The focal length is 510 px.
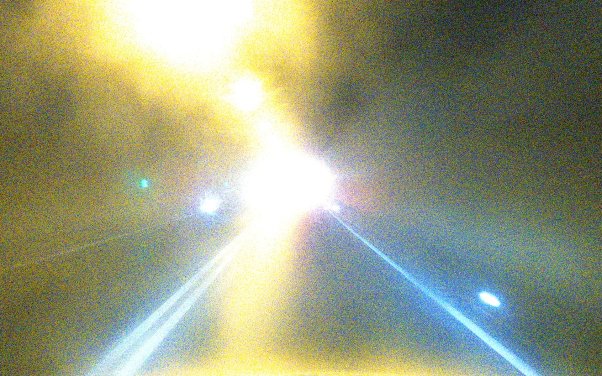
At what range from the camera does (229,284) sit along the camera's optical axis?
7426mm

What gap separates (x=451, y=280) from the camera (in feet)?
24.5

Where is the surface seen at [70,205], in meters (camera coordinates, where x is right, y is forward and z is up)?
(-6.88, 14.78, -0.58)

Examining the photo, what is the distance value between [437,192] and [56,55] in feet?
34.0

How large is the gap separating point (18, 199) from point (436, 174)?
10507 mm

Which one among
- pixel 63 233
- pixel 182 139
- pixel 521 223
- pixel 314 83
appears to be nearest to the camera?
pixel 521 223

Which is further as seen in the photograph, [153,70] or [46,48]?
[153,70]

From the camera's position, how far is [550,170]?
24.6 ft

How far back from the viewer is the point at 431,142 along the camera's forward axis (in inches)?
554

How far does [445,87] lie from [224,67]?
24.7ft

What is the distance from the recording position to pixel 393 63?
15.0 metres

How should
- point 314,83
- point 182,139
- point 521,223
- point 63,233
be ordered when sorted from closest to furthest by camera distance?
point 521,223
point 63,233
point 314,83
point 182,139

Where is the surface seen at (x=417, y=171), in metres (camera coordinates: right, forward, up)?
(3.47, 15.78, 0.40)

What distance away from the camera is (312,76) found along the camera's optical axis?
17.6 metres

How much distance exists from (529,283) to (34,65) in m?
11.8

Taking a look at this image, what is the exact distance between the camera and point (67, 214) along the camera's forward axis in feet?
48.0

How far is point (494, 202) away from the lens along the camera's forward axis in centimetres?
940

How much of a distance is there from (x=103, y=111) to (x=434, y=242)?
11.6 meters

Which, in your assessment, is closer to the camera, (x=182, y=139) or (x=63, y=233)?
(x=63, y=233)

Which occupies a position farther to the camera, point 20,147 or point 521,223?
point 20,147

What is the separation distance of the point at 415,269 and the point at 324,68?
909 cm

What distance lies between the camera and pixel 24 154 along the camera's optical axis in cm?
1250

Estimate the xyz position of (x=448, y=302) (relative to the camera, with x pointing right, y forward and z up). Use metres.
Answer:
(1.88, 6.66, -1.48)
